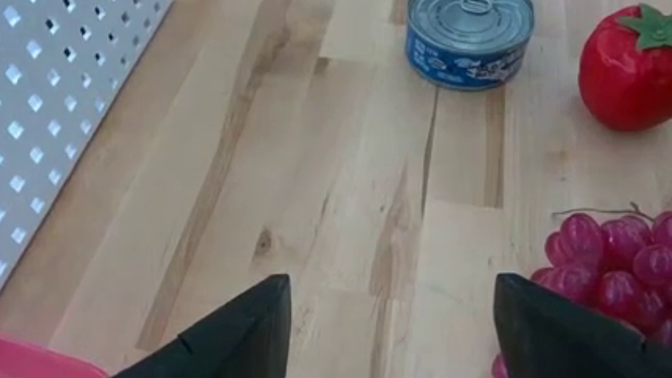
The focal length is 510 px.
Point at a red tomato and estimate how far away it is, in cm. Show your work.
Pixel: (639, 74)
Opposite edges: (636, 130), (647, 7)
Size in pixels = sqrt((647 - 636)^2 + (130 - 7)^2) = 123 px
Actual size ≈ 6.8 cm
Distance = focal length * actual size / size in pixels = 510 * 6.8 / 123 = 28.2 cm
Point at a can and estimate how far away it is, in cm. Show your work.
Pixel: (468, 8)
Opposite edges: (408, 31), (531, 31)
Size in pixels = 531 - 408 = 123 px
Actual size ≈ 7.7 cm
Distance = focal length * actual size / size in pixels = 510 * 7.7 / 123 = 31.9 cm
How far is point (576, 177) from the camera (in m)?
0.297
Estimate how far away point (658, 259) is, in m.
0.211
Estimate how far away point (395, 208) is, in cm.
28.9
